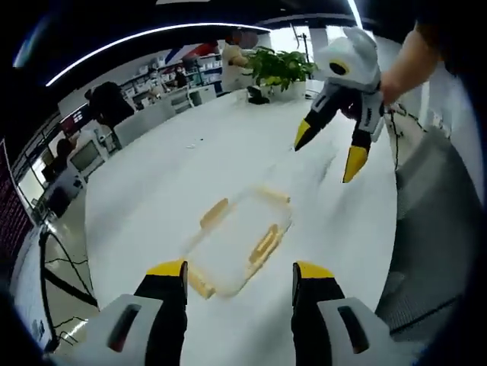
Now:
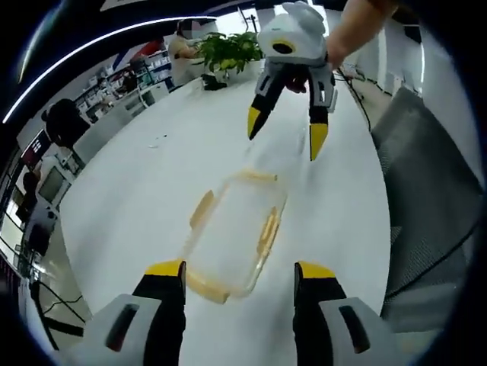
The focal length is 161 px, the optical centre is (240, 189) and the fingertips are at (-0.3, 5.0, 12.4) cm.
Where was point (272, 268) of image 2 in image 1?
[261, 278]
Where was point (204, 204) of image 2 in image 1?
[216, 209]
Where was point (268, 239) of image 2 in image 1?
[263, 253]
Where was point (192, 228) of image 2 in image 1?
[201, 228]
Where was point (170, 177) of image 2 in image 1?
[197, 178]
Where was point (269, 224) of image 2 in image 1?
[267, 239]
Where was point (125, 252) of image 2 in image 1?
[137, 237]
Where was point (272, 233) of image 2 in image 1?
[269, 248]
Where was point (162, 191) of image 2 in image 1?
[186, 190]
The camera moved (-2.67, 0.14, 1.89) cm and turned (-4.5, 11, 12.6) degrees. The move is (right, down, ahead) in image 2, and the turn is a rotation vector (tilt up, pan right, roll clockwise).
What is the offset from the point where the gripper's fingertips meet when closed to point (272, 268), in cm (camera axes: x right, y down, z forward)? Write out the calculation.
Same point in image 1: (261, 278)
Lens distortion: significant, but it mostly cancels in the depth
Without the rotation = (261, 278) rotated by (4.5, -11, -12.6) degrees = (247, 258)
Shift in x = 247 - 272 = -25 px
Pixels from centre = 247 - 240 = 7 px
Depth = (focal length × move right - pixels from centre × move ahead) / shift = (161 × (-2.67) - 7 × 1.89) / (-25) = (-429.87 - 13.23) / (-25) = -443.1 / (-25) = 17.7 cm
Right of the camera ≈ 3.9 cm
Down from the camera ≈ 9.6 cm
From the fingertips = (right, down, depth) - fingertips = (3.9, 9.6, 17.7) - (-0.3, 5.0, 12.4) = (4.2, 4.6, 5.3) cm
Would the fingertips close on that exact spot? no
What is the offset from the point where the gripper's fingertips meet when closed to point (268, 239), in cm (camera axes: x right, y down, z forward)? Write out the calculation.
Same point in image 1: (263, 253)
Lens distortion: small
Without the rotation = (263, 253) rotated by (4.5, -11, -12.6) degrees = (243, 235)
Shift in x = 243 - 268 = -25 px
Pixels from centre = 243 - 240 = 3 px
Depth = (focal length × move right - pixels from centre × move ahead) / shift = (161 × (-2.67) - 3 × 1.89) / (-25) = (-429.87 - 5.67) / (-25) = -435.54 / (-25) = 17.4 cm
Right of the camera ≈ 3.1 cm
Down from the camera ≈ 5.7 cm
From the fingertips = (right, down, depth) - fingertips = (3.1, 5.7, 17.4) - (-0.3, 5.0, 12.4) = (3.4, 0.7, 5.0) cm
Would the fingertips close on that exact spot? no
